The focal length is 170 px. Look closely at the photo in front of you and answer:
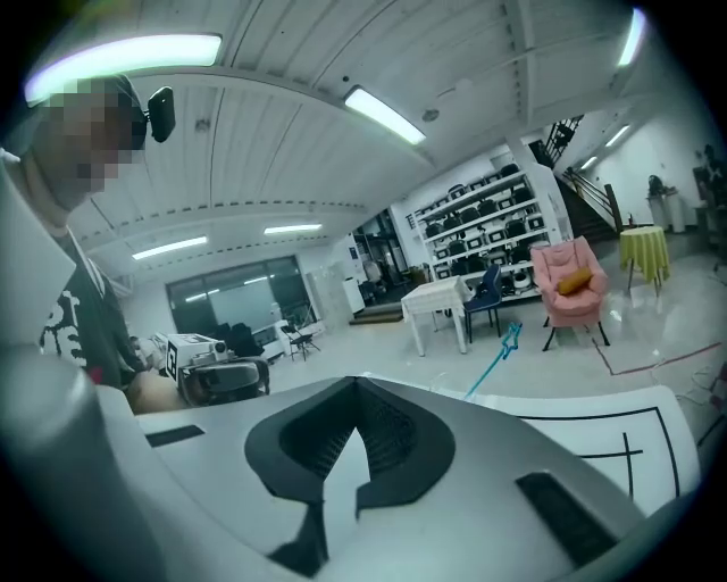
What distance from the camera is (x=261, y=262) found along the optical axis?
4.357m

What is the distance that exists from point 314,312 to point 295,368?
2.275 metres

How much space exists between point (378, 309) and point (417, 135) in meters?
4.130

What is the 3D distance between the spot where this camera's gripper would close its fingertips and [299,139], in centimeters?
240.2

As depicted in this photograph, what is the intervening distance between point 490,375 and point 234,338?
168.42 inches

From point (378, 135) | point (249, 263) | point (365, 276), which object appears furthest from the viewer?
point (365, 276)

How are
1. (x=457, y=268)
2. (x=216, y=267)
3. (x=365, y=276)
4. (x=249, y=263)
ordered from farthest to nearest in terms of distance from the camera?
(x=365, y=276) → (x=249, y=263) → (x=216, y=267) → (x=457, y=268)

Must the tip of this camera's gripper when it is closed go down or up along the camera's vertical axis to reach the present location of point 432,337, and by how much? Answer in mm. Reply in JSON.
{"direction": "down", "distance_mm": 627}

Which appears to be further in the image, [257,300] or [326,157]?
[257,300]

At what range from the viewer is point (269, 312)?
167.97 inches

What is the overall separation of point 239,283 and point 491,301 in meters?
5.128

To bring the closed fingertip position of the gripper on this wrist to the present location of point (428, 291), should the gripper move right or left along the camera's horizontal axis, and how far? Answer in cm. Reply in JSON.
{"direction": "right", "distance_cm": 74.2}

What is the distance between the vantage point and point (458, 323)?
1.618m

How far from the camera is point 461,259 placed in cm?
272.5

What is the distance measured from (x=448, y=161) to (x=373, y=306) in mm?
4350

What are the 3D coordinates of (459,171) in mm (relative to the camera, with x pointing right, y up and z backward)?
(4201, 5184, -5922)

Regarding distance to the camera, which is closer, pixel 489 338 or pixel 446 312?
pixel 489 338

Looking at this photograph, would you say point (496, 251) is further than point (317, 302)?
No

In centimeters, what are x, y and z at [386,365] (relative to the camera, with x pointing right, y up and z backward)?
(32.0, -96.1, -210.6)

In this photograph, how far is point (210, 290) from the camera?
11.099 feet

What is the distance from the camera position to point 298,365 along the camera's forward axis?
120.89 inches

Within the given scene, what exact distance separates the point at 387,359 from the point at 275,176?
299.7cm

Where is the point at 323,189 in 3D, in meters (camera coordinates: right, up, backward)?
(-0.694, 1.823, -2.765)

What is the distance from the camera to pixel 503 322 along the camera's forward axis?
1869mm

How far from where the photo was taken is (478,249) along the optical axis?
2283mm

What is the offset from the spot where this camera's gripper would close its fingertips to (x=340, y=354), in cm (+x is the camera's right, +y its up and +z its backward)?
(-39.4, -110.6, -293.2)

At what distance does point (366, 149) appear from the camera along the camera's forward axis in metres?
2.056
